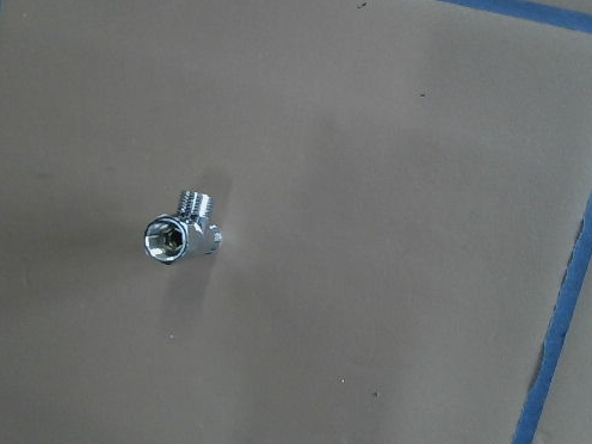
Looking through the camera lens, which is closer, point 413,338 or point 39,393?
point 413,338

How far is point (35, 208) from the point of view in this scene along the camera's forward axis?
1.212 ft

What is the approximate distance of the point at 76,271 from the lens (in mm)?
362

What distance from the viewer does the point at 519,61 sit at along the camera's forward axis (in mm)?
305

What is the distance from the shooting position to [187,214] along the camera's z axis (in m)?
0.310

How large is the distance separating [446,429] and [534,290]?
0.305 feet

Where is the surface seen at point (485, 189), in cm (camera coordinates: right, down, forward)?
(10.7, -1.9, 30.8)

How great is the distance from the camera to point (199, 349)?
34.3cm

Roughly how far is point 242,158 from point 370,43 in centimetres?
10.2

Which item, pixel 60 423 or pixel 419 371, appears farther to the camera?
pixel 60 423

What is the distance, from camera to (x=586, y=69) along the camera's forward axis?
297mm

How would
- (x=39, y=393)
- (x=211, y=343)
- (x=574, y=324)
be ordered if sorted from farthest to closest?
1. (x=39, y=393)
2. (x=211, y=343)
3. (x=574, y=324)

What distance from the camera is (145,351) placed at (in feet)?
1.152

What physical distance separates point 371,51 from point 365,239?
110 mm

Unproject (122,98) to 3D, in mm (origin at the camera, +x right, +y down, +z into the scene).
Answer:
(-110, -79, 357)

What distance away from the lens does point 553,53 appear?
0.989ft
